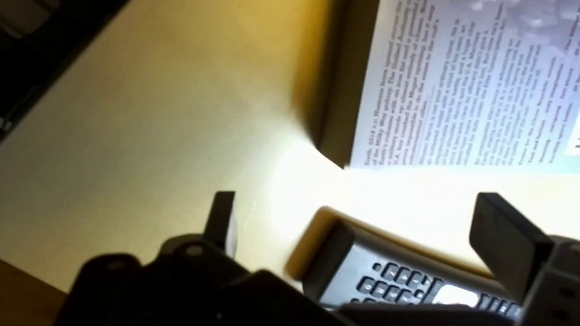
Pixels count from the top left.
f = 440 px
### How far away from the viewer does the book at (482, 65) sit in cm? Round it. Say it as you would aloud.
Twenty-one centimetres

### How far away from the viewer does pixel (266, 214) sit in cm? Round it. Say it as you would aloud.
Twenty-five centimetres

### How far away from the viewer does the dark remote at (362, 269) sit in cm? Round it. Say it as you would aloud.
Twenty-five centimetres

### How far away from the viewer does pixel (306, 21) sit in cm? Round it. Say it as you would aloud.
Twenty-two centimetres

### How far away from the viewer does pixel (287, 255) sit in cm? Round it. Say it as you would aloud.
Twenty-seven centimetres

### How far away from the viewer does pixel (400, 6) sit in cm? Round it. Say it as you would aloud.
Nineteen centimetres

### please estimate depth for pixel (182, 90)
(Unit: cm) Round it. Say it as you would aloud.
Twenty-one centimetres

### distance camera pixel (433, 204)
(Unit: cm) Round it. Say it as you would aloud.
Twenty-eight centimetres

